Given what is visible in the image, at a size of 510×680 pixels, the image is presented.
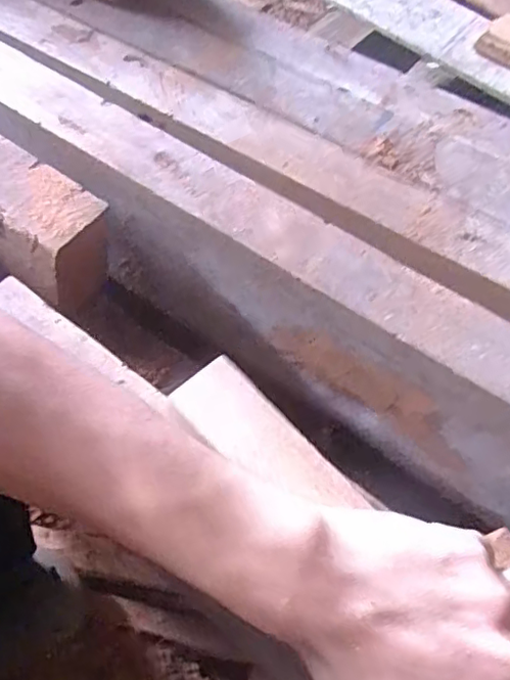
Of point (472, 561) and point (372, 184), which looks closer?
point (472, 561)

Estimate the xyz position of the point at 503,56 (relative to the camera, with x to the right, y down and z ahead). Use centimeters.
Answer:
(29.0, -33.4, 74.4)

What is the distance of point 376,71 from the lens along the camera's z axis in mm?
498

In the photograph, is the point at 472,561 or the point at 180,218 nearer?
the point at 472,561

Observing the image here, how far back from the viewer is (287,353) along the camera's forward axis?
452 millimetres

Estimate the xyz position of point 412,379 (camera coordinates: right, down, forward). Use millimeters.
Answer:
(97, 24, 396)

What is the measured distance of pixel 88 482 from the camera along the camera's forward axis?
231mm

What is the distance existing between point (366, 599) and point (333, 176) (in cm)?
28.3

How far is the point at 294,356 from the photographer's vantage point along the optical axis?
1.478ft

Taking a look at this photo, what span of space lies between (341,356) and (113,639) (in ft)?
1.306

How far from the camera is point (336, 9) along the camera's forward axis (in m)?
0.787

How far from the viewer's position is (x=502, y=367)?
370mm

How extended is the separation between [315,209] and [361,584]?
9.80 inches

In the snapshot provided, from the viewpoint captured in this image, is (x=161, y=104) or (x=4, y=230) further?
(x=161, y=104)

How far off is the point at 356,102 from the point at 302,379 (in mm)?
217

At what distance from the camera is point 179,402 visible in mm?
305

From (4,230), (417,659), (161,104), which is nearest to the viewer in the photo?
(417,659)

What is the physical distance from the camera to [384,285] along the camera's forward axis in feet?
1.277

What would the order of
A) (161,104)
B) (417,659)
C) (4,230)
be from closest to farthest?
1. (417,659)
2. (4,230)
3. (161,104)

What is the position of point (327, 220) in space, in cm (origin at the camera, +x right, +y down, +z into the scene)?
(4.7, -8.0, 41.0)

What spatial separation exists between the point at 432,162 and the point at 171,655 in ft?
1.676

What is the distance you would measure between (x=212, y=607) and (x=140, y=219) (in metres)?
0.402

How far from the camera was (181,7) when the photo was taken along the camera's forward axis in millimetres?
519
